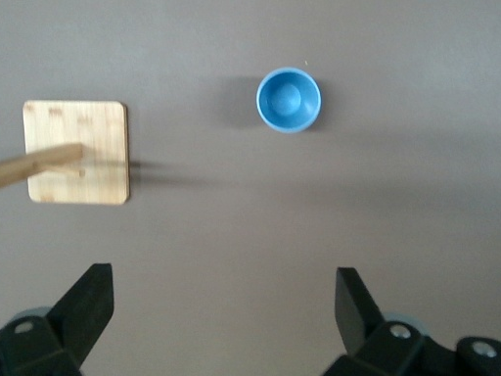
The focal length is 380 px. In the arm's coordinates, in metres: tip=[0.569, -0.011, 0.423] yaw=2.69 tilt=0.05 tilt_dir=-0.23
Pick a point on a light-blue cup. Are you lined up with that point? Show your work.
Light-blue cup: at (288, 94)
Where the gripper would land: (254, 158)
Error right in the image ~ 0.052 m
Error up in the image ~ 0.096 m
Image right, in the arm's axes = (cos(yaw), sin(yaw)) = (cos(2.69), sin(2.69)) = (-0.900, 0.436)
Image up, in the arm's axes = (-sin(yaw), cos(yaw)) = (-0.436, -0.900)
Move = error right * image right + error up * image up = 0.052 * (-0.900, 0.436) + 0.096 * (-0.436, -0.900) = (-0.089, -0.064) m
Target = tip + move = (0.569, -0.011) + (-0.089, -0.064) = (0.480, -0.075) m
Distance to move = sqrt((-0.089)**2 + (-0.064)**2) = 0.110 m
Lined up (within 0.02 m)? 0.110 >= 0.02, so no
